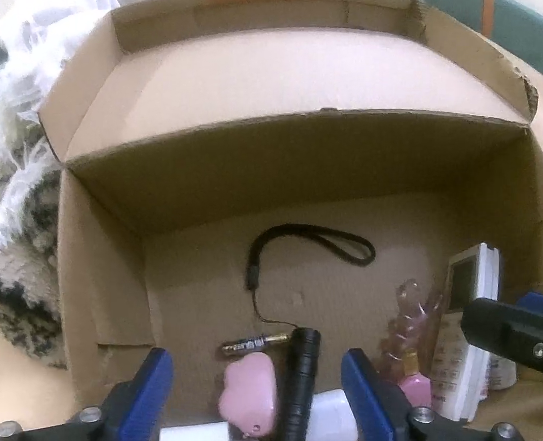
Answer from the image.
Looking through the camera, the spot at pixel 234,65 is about 173 mm away.
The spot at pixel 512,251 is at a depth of 186 mm.
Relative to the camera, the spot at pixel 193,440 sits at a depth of 135 mm.
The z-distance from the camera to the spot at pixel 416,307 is 203 mm.
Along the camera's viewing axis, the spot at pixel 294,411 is 147 mm out.
